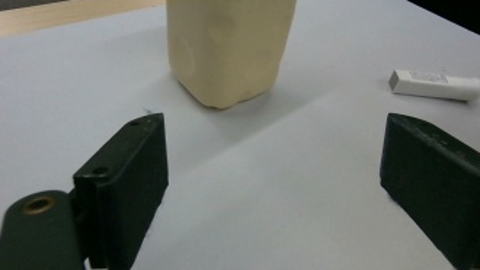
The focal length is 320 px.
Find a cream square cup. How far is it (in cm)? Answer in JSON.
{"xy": [229, 22], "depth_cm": 21.1}
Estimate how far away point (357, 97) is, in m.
0.323
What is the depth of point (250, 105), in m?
0.291
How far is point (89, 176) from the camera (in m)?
0.065
